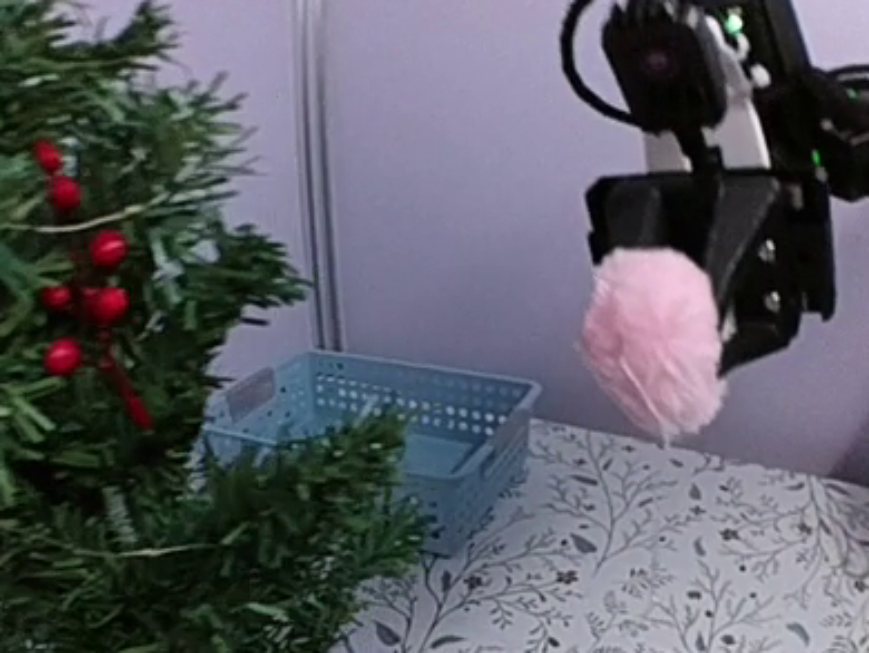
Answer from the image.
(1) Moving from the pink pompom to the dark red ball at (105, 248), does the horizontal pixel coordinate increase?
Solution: No
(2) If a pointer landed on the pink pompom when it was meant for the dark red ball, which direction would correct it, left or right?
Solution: Left
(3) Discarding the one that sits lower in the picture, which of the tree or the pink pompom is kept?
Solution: The pink pompom
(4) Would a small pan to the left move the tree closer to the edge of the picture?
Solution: No
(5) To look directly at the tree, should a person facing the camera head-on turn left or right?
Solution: Right
